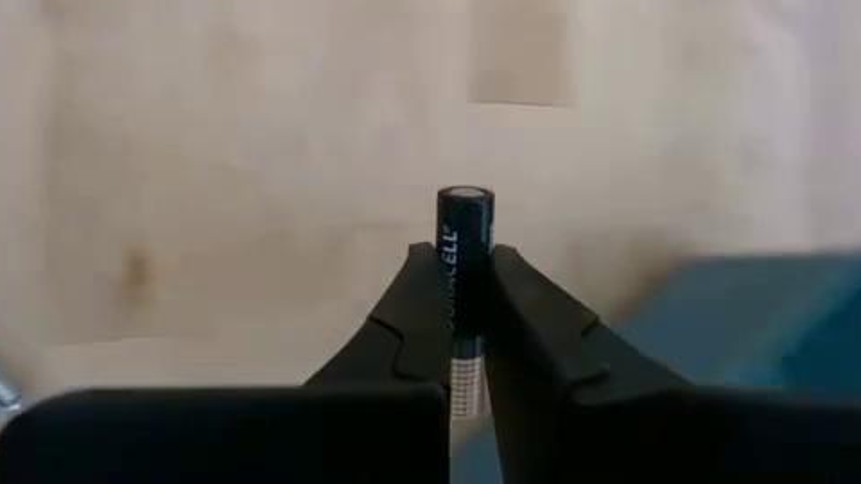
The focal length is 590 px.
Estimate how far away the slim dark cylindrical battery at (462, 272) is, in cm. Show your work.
Real size ≈ 2.9 cm
Edge pixels: (459, 357), (466, 187)
Size in pixels = sqrt((466 - 459)^2 + (357 - 187)^2) = 170 px
Depth = focal length * real size / size in pixels = 590 * 2.9 / 170 = 10.1 cm
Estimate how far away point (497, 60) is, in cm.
22.9
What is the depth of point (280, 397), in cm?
3.6
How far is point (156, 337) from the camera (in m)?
0.184
